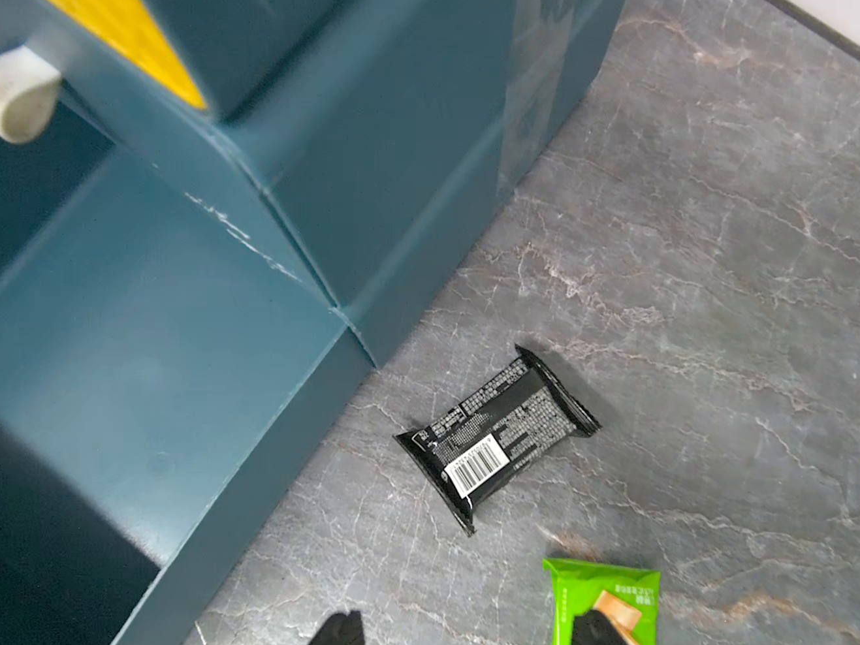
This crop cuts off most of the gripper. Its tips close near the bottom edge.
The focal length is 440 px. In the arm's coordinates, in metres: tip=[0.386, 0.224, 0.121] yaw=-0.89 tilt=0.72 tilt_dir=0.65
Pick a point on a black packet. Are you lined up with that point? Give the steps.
Black packet: at (520, 413)
Going straight down, the gripper lands at: (462, 566)
Gap right in the image ≈ 0.025 m
Gap up in the image ≈ 0.063 m
Image right, in the arm's axes = (cos(yaw), sin(yaw)) = (cos(-0.89), sin(-0.89)) = (0.629, -0.777)
Image up, in the arm's axes = (-sin(yaw), cos(yaw)) = (0.777, 0.629)
Move = gap right * image right + gap up * image up = 0.025 * (0.629, -0.777) + 0.063 * (0.777, 0.629) = (0.065, 0.020) m
New position = tip + move = (0.386, 0.224) + (0.065, 0.020) = (0.451, 0.244) m
Length of the move = sqrt(0.065^2 + 0.020^2) = 0.068 m
Lined up (within 0.02 m)? 0.068 >= 0.02, so no
